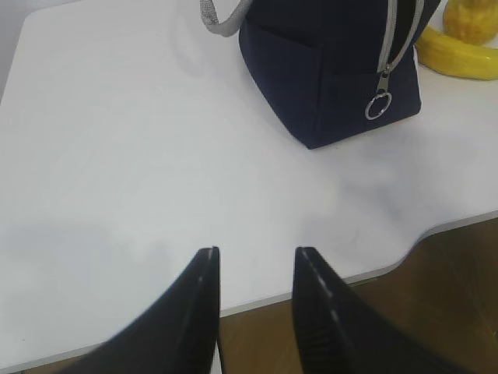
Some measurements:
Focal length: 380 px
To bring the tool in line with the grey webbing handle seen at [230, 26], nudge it left.
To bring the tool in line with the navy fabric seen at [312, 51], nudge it right.
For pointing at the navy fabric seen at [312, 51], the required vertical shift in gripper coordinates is up.
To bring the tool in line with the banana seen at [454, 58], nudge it right.
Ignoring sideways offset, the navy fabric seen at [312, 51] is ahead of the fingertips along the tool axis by 25.7 cm.
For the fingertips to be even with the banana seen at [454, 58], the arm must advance 36.8 cm.
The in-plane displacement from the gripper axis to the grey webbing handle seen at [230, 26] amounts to 2.3 cm to the left and 7.2 cm up.
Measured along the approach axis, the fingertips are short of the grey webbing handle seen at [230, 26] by 30.7 cm.
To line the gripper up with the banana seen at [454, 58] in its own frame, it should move 23.3 cm to the right and 3.8 cm up.
